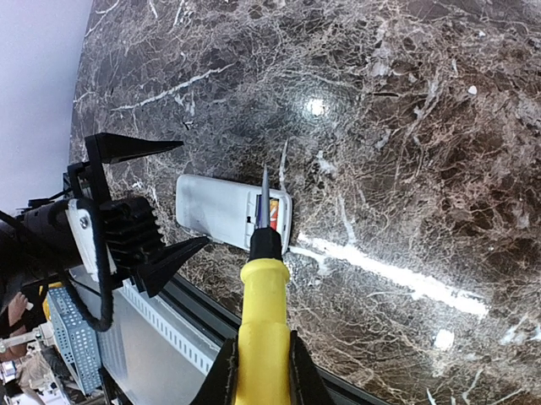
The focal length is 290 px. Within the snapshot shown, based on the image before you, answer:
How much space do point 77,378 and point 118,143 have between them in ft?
2.806

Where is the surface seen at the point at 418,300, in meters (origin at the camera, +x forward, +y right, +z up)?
(0.173, 0.108, -0.068)

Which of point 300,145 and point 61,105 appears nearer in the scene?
point 300,145

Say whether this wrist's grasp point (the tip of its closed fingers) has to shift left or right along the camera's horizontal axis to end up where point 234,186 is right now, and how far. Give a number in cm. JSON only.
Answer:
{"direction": "left", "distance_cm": 2.4}

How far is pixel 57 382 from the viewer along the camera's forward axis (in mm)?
2184

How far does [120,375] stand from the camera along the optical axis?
56.3 centimetres

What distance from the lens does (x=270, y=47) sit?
0.223 metres

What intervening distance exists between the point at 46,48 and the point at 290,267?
73.0 centimetres

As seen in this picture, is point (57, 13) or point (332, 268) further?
point (57, 13)

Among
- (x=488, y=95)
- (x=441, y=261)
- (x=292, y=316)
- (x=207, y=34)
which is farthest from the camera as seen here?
(x=207, y=34)

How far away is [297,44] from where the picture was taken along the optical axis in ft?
0.682

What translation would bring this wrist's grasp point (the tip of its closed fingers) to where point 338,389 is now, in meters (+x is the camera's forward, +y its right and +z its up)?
(-0.034, 0.018, 0.006)

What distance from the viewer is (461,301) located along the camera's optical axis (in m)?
0.153

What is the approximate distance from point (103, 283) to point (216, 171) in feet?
0.522

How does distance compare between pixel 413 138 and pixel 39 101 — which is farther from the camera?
pixel 39 101

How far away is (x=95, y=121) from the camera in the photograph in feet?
1.538

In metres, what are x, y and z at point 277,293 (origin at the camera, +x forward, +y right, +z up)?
(0.096, 0.005, -0.031)

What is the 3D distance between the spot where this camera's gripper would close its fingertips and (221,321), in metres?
0.221

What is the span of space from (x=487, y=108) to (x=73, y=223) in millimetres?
274

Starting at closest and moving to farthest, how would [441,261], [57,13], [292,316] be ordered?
[441,261], [292,316], [57,13]

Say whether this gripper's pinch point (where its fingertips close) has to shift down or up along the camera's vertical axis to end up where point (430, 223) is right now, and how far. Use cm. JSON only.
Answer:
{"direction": "up", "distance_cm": 3.9}

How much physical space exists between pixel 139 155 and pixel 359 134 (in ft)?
0.548

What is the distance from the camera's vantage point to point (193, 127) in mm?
292

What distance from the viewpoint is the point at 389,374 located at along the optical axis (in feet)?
0.613

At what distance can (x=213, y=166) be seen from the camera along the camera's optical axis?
0.914 feet

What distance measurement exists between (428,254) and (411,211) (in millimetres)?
31

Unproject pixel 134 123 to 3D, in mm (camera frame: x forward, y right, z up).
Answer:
(370, -180, 112)
